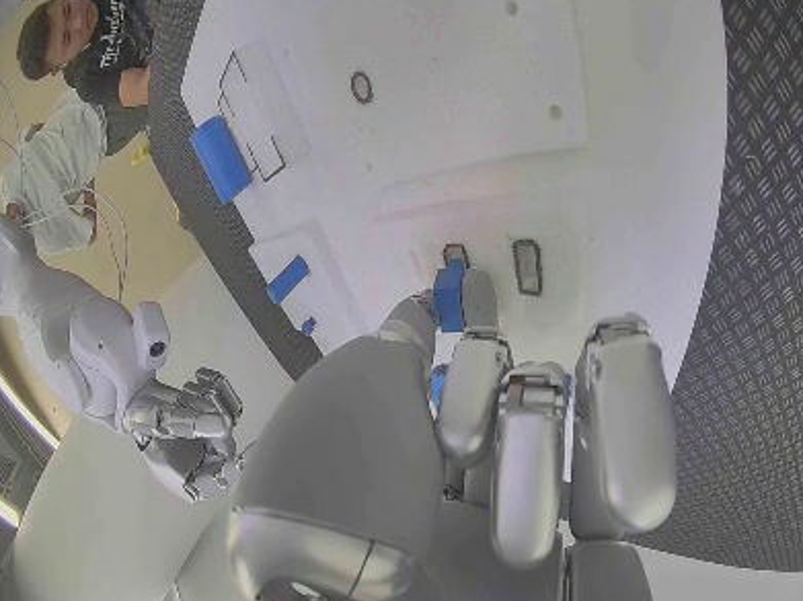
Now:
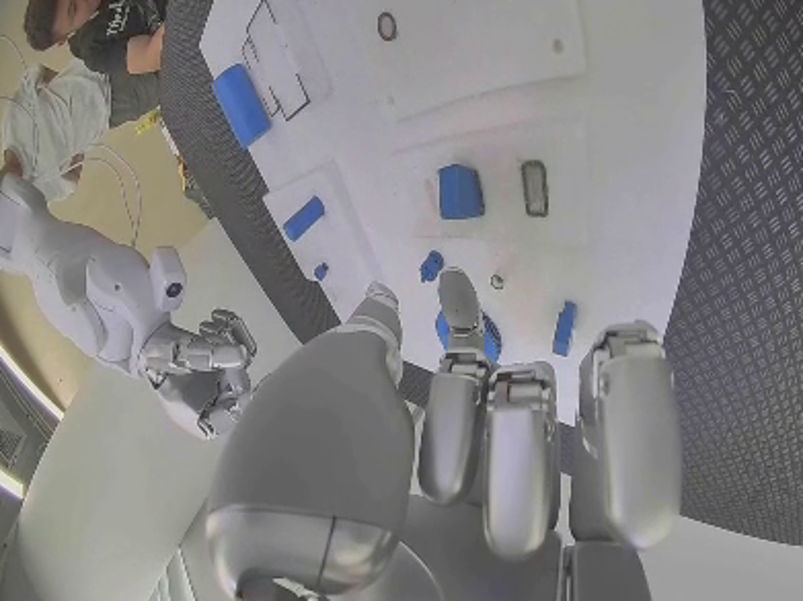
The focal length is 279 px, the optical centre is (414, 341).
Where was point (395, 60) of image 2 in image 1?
[372, 124]
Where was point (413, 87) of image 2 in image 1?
[393, 154]
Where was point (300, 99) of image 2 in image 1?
[276, 162]
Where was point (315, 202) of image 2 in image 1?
[298, 261]
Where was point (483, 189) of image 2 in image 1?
[472, 265]
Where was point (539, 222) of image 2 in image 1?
[532, 300]
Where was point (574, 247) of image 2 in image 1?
[570, 326]
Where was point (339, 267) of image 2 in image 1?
[327, 324]
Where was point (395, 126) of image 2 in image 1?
[376, 193]
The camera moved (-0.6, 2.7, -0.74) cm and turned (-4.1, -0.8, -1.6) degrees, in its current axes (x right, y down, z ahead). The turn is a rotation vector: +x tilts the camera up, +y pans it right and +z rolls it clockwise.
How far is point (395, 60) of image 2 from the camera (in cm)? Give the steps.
In image 1: (372, 124)
Lens distortion: too large to triangulate
Depth ≈ 11.9 cm
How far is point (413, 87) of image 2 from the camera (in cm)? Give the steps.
In image 1: (393, 154)
Lens distortion: too large to triangulate
Depth ≈ 12.4 cm
